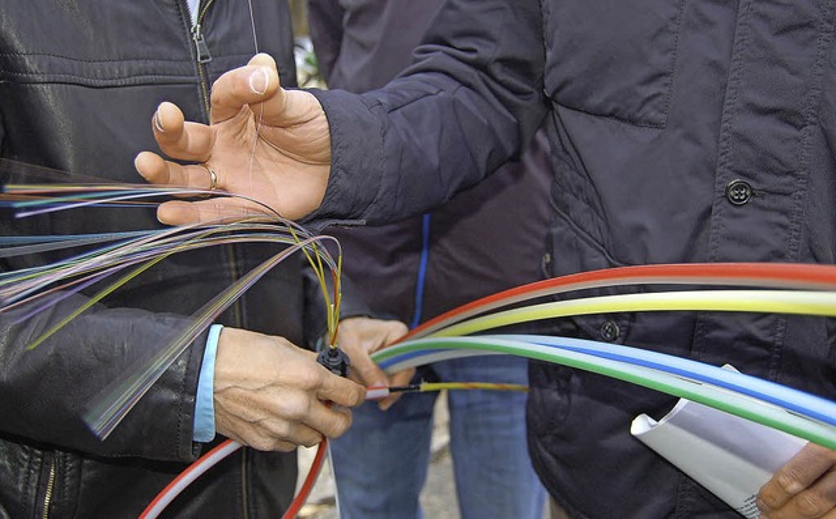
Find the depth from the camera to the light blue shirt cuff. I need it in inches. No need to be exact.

40 inches.

